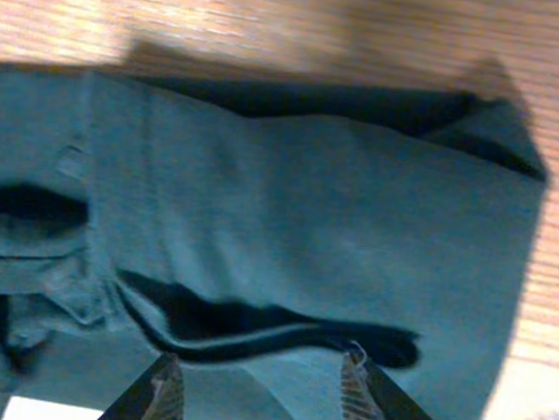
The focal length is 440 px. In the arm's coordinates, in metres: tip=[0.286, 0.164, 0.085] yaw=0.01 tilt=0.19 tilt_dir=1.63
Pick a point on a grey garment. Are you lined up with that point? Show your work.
Grey garment: at (109, 211)
Going straight down, the gripper lands at: (261, 286)
Gap right in the picture ≈ -0.051 m
Gap up in the picture ≈ 0.028 m
Picture right, in the arm's axes = (cos(yaw), sin(yaw)) = (cos(0.01), sin(0.01)) = (1.000, 0.010)
Picture up, in the arm's axes = (-sin(yaw), cos(yaw)) = (-0.010, 1.000)
Move = gap right × picture right + gap up × picture up = -0.051 × (1.000, 0.010) + 0.028 × (-0.010, 1.000) = (-0.051, 0.027) m
Goal = tip + move = (0.286, 0.164) + (-0.051, 0.027) = (0.235, 0.191) m
Length of the move = √((-0.051)² + 0.027²) = 0.058 m
Lined up (within 0.02 m)? 0.058 ≥ 0.02, so no
